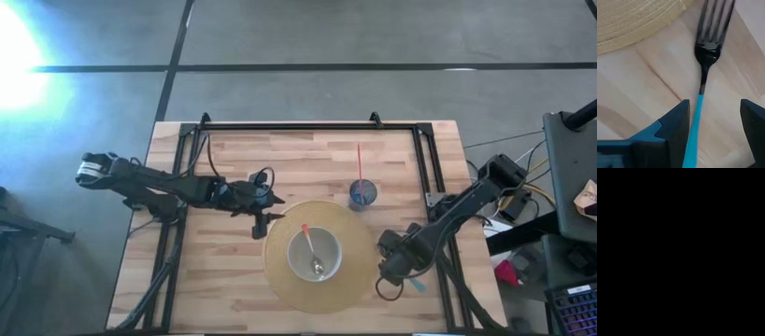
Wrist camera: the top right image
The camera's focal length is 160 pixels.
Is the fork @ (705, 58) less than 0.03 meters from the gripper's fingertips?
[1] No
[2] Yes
1
